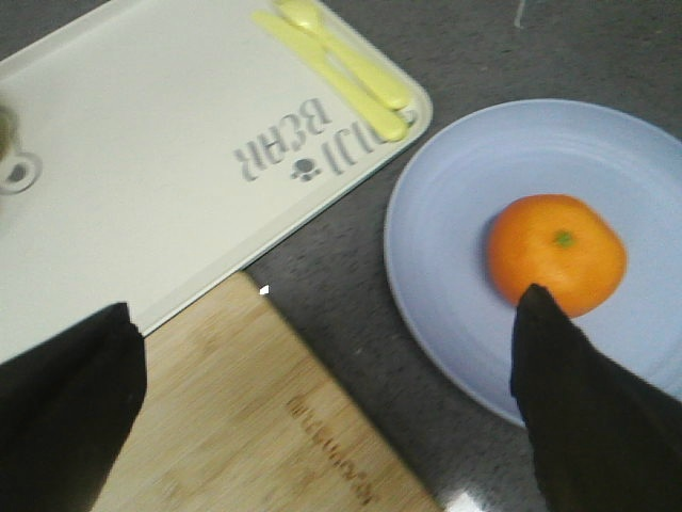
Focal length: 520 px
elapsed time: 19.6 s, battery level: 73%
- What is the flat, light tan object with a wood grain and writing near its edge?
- A wooden board
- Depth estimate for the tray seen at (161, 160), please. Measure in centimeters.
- The distance from the camera to the tray seen at (161, 160) is 38.8 centimeters.
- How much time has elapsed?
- The elapsed time is 19.6 s.
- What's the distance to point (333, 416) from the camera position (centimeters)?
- Looking through the camera, point (333, 416) is about 29.2 centimeters away.
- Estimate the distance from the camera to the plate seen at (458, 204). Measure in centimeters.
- The distance between the camera and the plate seen at (458, 204) comes out to 35.2 centimeters.
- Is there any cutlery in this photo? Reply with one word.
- Yes
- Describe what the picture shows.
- Two dark gripper fingers are seen above a dark surface holding an orange on a light blue plate, a white tray with a yellow spoon and knife, and a wooden board.
